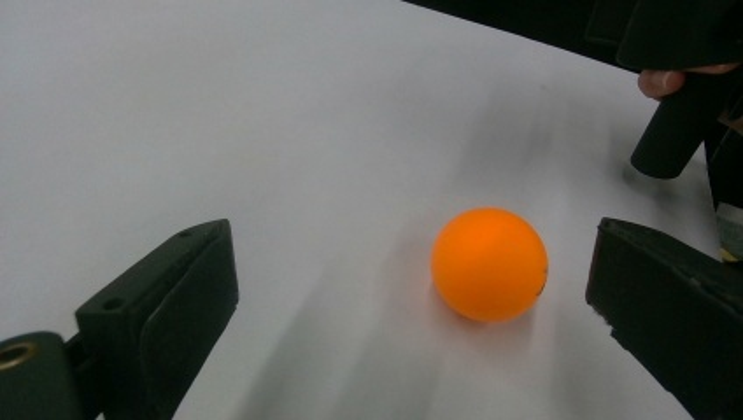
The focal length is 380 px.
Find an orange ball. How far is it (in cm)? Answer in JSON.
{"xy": [488, 258], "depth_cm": 12.3}
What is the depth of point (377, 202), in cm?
18.1
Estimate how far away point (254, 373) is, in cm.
12.2
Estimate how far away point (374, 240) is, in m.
0.165
